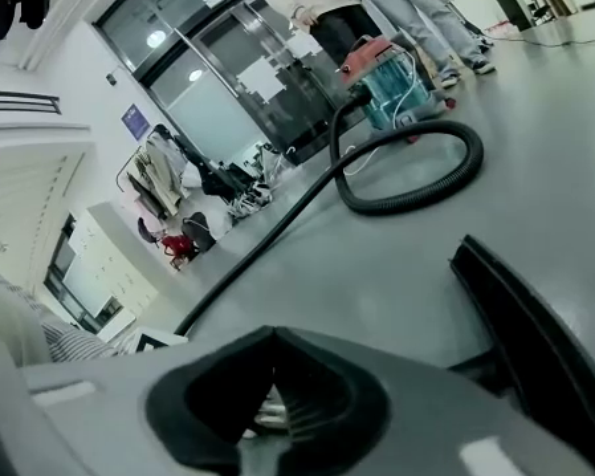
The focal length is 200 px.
Does the surface at column 241, row 127 fall at a range of less than 13 ft from the camera? yes
In this image, is the surface at column 180, row 261 over 20 ft away from the camera? no
Give me the depth of the canister. Round it. Not visible? Then just say "none". about 2 ft
